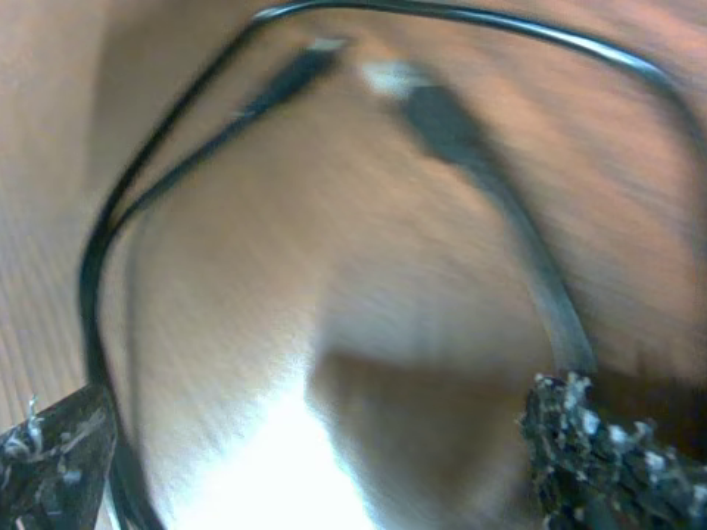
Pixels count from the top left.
From the camera, how far is point [251, 298]? [cm] Reply in plain English.
=> The range from the camera to point [251, 298] is 14.0 centimeters.
Seen from the camera, which is farther off, point [128, 284] or point [547, 468]? Reply in plain English.
=> Of point [128, 284] and point [547, 468], the one sitting further away is point [128, 284].
Pick the nearer of point [529, 493] and point [148, 122]. Reply in plain English.
=> Of point [529, 493] and point [148, 122], the camera is closer to point [529, 493].
How far off is point [128, 284] from point [529, 493]? [cm] Reply in plain English.
=> From point [529, 493] to point [128, 284] it is 13.6 centimeters.
Tell me how far it is between point [148, 122] and point [525, 299]. [cm] Reply in plain English.
=> From point [148, 122] to point [525, 299] it is 14.6 centimeters.
please estimate depth for point [525, 299]
[cm] Reply in plain English.
=> Point [525, 299] lies at roughly 11.0 centimeters from the camera.
What distance separates point [233, 474] from the camera? [cm] Reply in plain English.
=> Point [233, 474] is at a depth of 13.1 centimeters.
